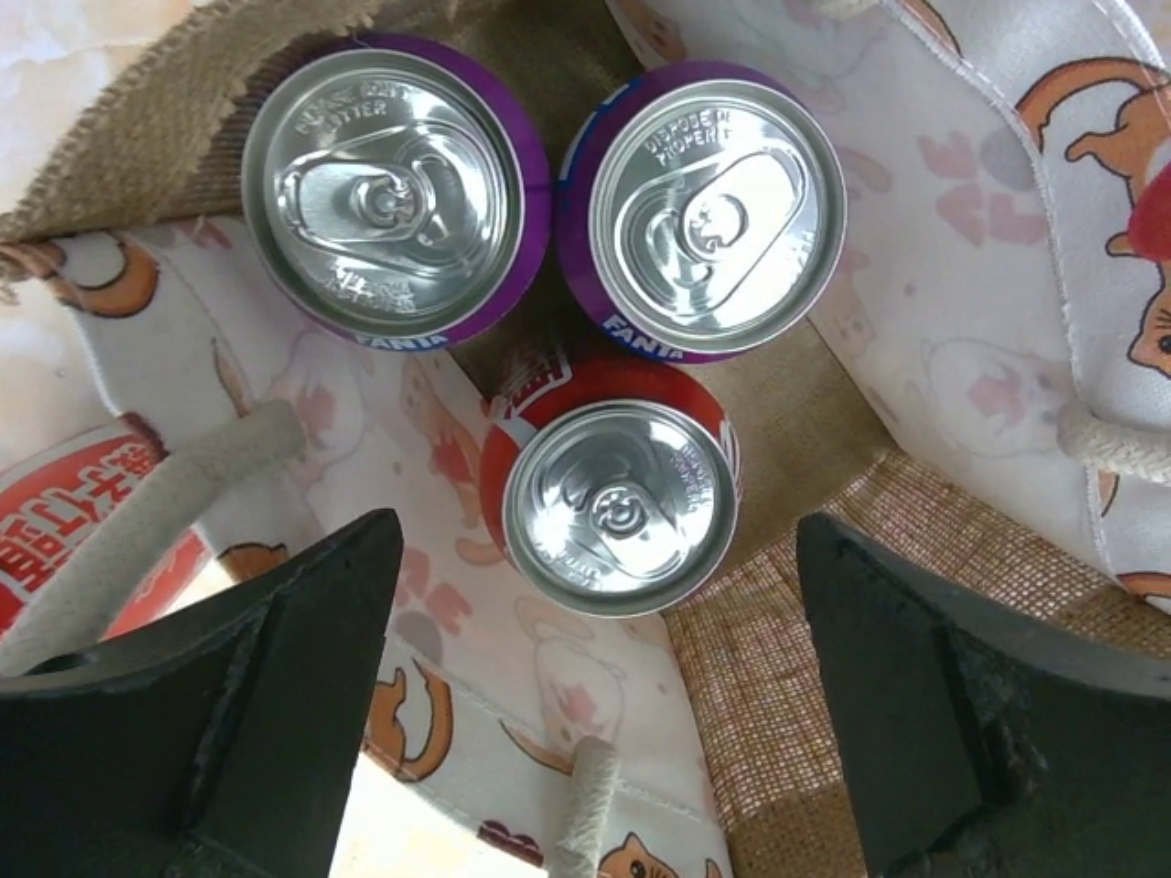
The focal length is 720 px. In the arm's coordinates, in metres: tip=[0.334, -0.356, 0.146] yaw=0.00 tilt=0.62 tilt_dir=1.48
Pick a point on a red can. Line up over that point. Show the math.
Red can: at (612, 452)
Where the gripper would land: (595, 507)
Gap right in the image ~ 0.004 m
Gap up in the image ~ 0.013 m
Image right, in the arm's axes = (cos(yaw), sin(yaw)) = (cos(0.00), sin(0.00)) = (1.000, 0.000)
Image up, in the arm's axes = (-sin(yaw), cos(yaw)) = (0.000, 1.000)
Move = gap right * image right + gap up * image up = 0.004 * (1.000, 0.000) + 0.013 * (0.000, 1.000) = (0.004, 0.013) m
New position = tip + move = (0.334, -0.356) + (0.004, 0.013) = (0.338, -0.343) m
Distance to move = sqrt(0.004**2 + 0.013**2) = 0.014 m
Lined up before moving (within 0.02 m)? 0.014 < 0.02, so yes
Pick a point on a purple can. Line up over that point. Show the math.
Purple can: at (396, 172)
Where the gripper would land: (595, 507)
Gap right in the image ~ -0.037 m
Gap up in the image ~ 0.071 m
Image right, in the arm's axes = (cos(yaw), sin(yaw)) = (cos(0.00), sin(0.00)) = (1.000, 0.000)
Image up, in the arm's axes = (-sin(yaw), cos(yaw)) = (0.000, 1.000)
Move = gap right * image right + gap up * image up = -0.037 * (1.000, 0.000) + 0.071 * (0.000, 1.000) = (-0.037, 0.071) m
New position = tip + move = (0.334, -0.356) + (-0.037, 0.071) = (0.297, -0.285) m
Distance to move = sqrt((-0.037)**2 + 0.071**2) = 0.080 m
Lined up before moving (within 0.02 m)? 0.080 >= 0.02, so no
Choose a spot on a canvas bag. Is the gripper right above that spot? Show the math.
Canvas bag: at (818, 449)
Where the gripper would land: (595, 507)
Gap right in the image ~ 0.093 m
Gap up in the image ~ -0.018 m, after correcting for the viewing angle (in raw pixels, the point is above the landing spot)
Image right, in the arm's axes = (cos(yaw), sin(yaw)) = (cos(0.00), sin(0.00)) = (1.000, 0.000)
Image up, in the arm's axes = (-sin(yaw), cos(yaw)) = (0.000, 1.000)
Move = gap right * image right + gap up * image up = 0.093 * (1.000, 0.000) + (-0.018) * (0.000, 1.000) = (0.093, -0.018) m
New position = tip + move = (0.334, -0.356) + (0.093, -0.018) = (0.427, -0.374) m
Distance to move = sqrt(0.093**2 + (-0.018)**2) = 0.095 m
Lined up (within 0.02 m)? 0.095 >= 0.02, so no
